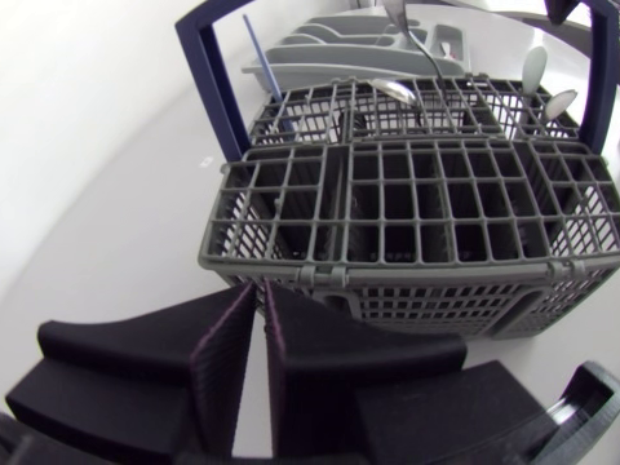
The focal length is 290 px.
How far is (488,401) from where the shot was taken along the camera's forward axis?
35mm

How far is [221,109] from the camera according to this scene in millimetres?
145

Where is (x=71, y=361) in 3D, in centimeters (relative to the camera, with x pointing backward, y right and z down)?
(-3.4, -3.9, 2.3)

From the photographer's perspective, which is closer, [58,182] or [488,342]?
[488,342]

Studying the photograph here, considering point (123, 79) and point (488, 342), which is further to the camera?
point (123, 79)

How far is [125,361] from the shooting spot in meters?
0.035

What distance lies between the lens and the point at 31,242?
37.1 cm

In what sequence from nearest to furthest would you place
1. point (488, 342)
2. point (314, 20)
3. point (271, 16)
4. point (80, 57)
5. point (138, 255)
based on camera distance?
point (488, 342)
point (138, 255)
point (80, 57)
point (314, 20)
point (271, 16)

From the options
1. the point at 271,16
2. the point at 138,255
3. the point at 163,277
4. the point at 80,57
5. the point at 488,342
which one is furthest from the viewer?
the point at 271,16

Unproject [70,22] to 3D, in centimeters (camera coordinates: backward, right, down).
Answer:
(-29.2, -42.7, -38.4)

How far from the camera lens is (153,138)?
0.479m

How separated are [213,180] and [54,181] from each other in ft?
1.173

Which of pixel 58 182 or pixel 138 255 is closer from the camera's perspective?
pixel 138 255

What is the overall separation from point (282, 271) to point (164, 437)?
106mm

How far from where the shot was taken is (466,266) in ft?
0.370

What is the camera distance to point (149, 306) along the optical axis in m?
0.260

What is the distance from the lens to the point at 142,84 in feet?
1.603

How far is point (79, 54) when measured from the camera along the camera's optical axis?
0.341m

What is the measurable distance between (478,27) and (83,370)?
0.821 metres

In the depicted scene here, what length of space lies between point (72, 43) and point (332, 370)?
2.067 ft

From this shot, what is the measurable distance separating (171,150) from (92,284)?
253 millimetres

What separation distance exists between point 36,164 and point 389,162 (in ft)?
1.877

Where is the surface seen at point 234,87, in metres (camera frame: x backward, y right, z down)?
(-0.515, -0.144, -0.288)
